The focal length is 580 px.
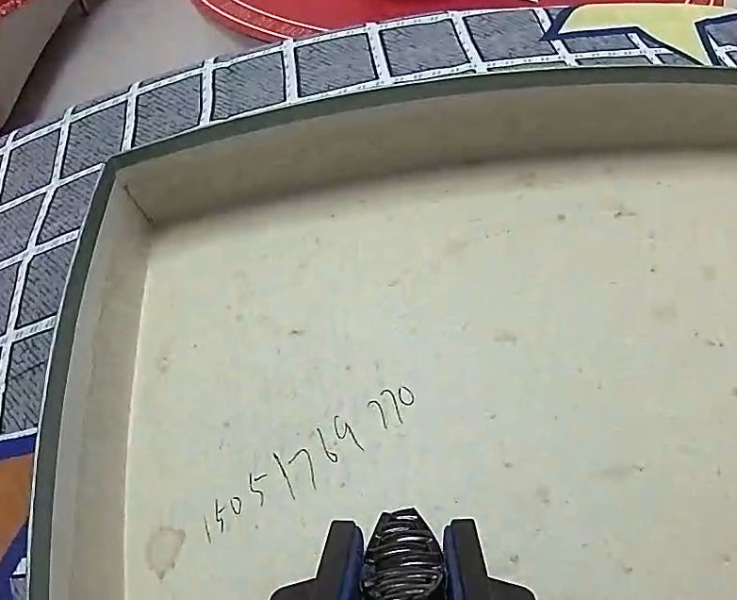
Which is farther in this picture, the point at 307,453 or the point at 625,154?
the point at 625,154

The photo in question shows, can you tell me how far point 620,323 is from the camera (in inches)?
5.72

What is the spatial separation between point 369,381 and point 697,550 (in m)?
0.09

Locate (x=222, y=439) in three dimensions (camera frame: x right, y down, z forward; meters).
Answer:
(-0.039, 0.036, 0.147)

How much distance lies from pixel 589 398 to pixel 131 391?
12.8 cm

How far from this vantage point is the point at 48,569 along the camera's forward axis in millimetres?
107

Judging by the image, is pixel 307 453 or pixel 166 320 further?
pixel 166 320

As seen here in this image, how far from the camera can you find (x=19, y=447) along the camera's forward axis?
0.16 meters

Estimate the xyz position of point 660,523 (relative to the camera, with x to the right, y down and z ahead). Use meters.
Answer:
(0.068, 0.050, 0.115)

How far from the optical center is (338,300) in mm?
164

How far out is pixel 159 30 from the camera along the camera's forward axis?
1478mm

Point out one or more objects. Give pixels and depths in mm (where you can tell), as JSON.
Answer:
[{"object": "shallow cream tray", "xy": [117, 274], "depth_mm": 168}, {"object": "black coiled hair tie", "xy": [404, 575]}]

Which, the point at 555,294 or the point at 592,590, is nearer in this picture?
the point at 592,590

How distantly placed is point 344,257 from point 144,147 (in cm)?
7.6

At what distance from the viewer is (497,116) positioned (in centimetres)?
17.2

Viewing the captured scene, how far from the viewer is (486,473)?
0.425 ft

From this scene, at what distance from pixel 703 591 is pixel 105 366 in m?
0.17

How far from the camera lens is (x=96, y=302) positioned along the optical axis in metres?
0.16
